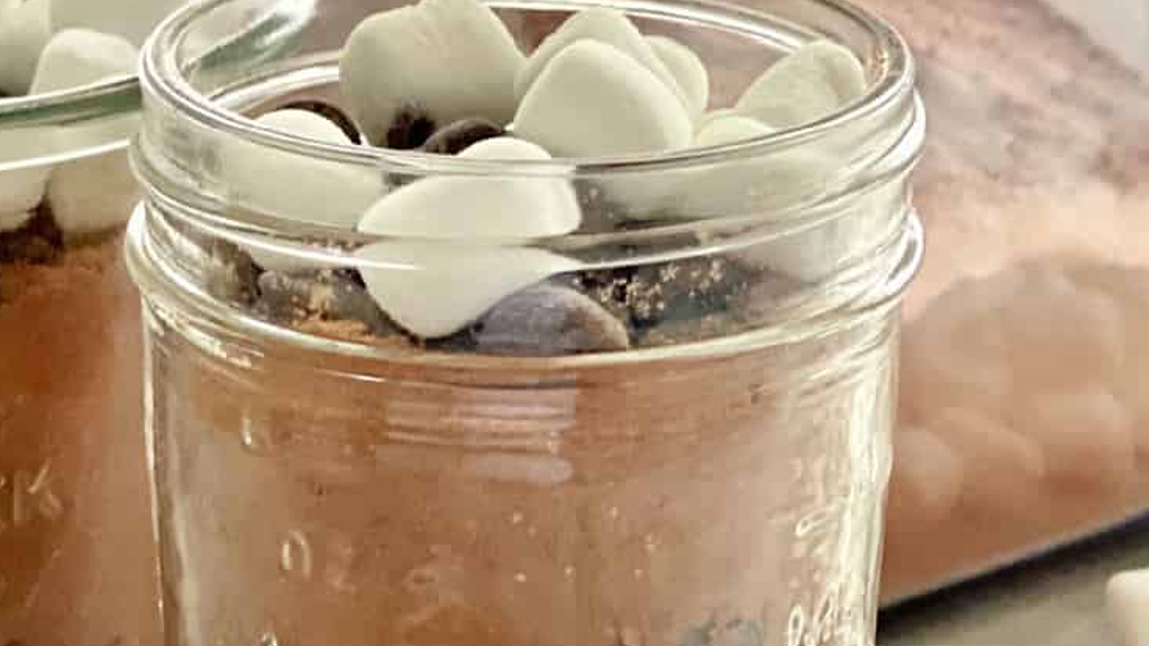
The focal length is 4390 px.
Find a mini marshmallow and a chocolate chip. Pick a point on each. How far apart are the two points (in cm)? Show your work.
Mini marshmallow: at (480, 202), depth ≈ 40.3 cm
Chocolate chip: at (547, 326), depth ≈ 40.4 cm
Offset in the image plane ≈ 1.3 cm
Depth offset = 40.4 - 40.3 = 0.1 cm
Total distance = sqrt(offset in the image plane^2 + depth offset^2) = sqrt(1.3^2 + 0.1^2) = 1.3 cm
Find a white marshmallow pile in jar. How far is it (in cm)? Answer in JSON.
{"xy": [534, 173], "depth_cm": 40.1}
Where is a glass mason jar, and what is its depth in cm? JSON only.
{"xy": [522, 589], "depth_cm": 40.9}
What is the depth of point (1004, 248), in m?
0.537
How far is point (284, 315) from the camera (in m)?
0.414
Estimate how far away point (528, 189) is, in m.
0.402
